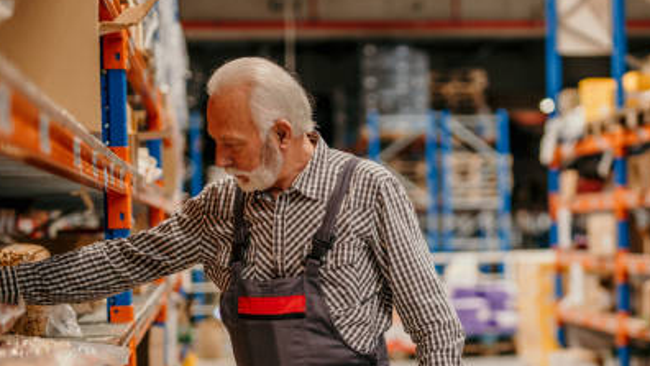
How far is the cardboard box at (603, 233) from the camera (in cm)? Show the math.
Opposite edges: (601, 212), (601, 254)
True size: about 37.8 cm
Size in pixels = 254 - 212 = 42 px
Focal length: about 1020 px
Depth = focal length * true size / size in pixels = 1020 * 37.8 / 42 = 918.0 cm
